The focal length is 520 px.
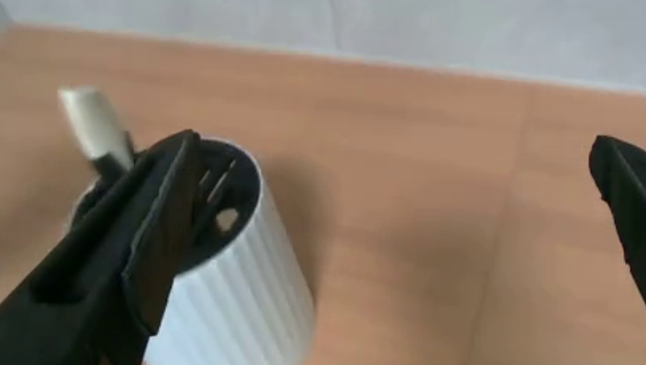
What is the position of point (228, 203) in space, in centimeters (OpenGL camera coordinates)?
(-7.2, -1.6, -40.8)

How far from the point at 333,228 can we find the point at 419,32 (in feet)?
1.200

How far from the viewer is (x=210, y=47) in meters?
1.009

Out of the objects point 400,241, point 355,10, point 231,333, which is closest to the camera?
point 231,333

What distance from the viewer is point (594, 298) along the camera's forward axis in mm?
525

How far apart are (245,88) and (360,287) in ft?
1.540

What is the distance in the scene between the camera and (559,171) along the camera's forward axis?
66.4cm

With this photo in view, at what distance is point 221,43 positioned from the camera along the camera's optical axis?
0.997m

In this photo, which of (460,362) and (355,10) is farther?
(355,10)

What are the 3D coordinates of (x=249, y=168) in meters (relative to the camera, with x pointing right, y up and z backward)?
(-0.058, 0.012, -0.418)

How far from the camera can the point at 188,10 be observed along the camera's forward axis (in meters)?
0.974

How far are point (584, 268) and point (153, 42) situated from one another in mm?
887

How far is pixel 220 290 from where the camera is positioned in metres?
0.387

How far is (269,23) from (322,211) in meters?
0.413

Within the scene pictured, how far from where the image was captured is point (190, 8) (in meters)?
0.969

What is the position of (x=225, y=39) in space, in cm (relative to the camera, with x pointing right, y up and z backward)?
(-18.4, 27.3, -98.8)

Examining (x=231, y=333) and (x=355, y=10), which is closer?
(x=231, y=333)

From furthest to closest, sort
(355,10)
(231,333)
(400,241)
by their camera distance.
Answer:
1. (355,10)
2. (400,241)
3. (231,333)

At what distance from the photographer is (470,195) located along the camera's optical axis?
0.659 m

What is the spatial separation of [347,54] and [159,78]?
0.355 m

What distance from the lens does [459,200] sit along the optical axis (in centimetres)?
65.5

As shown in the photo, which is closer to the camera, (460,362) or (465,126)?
(460,362)

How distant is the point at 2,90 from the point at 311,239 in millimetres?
779
